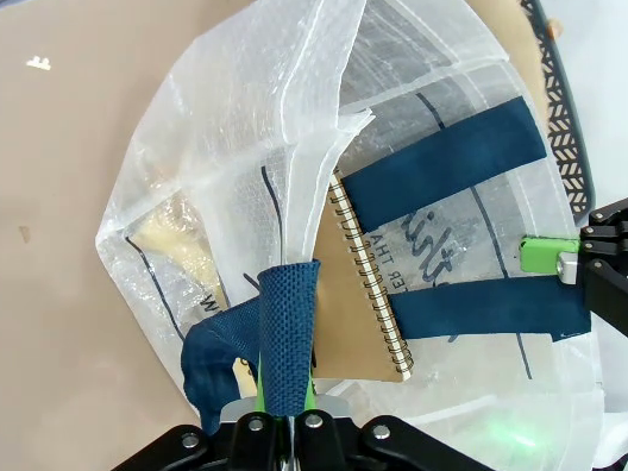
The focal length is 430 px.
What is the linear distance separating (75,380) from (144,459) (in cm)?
24.9

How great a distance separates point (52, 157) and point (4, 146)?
42 mm

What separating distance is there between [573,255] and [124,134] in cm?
32.7

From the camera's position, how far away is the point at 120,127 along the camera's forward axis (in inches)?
12.34

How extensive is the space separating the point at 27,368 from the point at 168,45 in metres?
0.29

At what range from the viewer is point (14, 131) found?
269 mm

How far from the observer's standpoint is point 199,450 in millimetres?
95

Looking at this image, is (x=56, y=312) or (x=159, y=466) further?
(x=56, y=312)

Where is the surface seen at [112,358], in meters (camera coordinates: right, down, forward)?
(-0.157, 0.095, 0.302)

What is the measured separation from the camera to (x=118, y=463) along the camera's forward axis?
29.5cm

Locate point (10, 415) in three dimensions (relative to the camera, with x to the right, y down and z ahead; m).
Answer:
(-0.235, 0.136, 0.254)

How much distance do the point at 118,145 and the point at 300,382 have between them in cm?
27.2

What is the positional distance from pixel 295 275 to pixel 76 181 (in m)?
0.25

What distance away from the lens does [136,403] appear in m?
0.31

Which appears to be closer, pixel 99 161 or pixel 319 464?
pixel 319 464

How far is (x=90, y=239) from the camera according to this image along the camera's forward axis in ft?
0.98

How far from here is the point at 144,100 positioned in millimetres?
324

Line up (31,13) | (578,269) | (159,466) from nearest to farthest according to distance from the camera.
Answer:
(159,466), (578,269), (31,13)

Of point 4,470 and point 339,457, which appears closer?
point 339,457

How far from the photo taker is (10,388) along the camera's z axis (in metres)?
0.26

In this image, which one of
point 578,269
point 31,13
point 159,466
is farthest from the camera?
point 31,13

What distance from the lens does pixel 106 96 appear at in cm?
30.7

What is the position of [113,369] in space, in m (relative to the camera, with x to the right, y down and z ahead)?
(-0.157, 0.104, 0.302)
